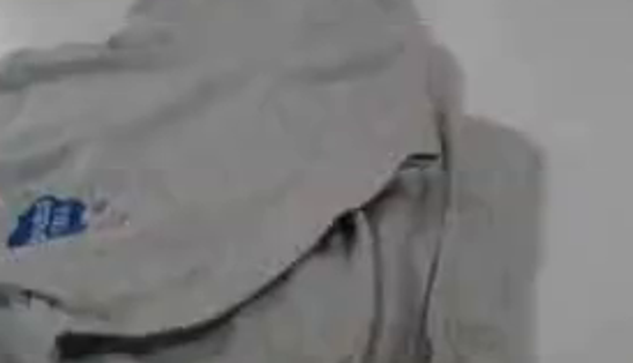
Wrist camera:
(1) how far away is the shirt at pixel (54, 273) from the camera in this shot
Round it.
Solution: It's 33 cm away.
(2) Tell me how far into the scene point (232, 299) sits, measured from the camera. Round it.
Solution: 30 cm.
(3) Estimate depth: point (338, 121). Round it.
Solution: It's about 40 cm away.
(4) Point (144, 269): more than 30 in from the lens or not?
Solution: no
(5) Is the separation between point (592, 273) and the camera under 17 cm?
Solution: no
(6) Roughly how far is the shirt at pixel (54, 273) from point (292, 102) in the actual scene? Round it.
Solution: That's roughly 16 cm.
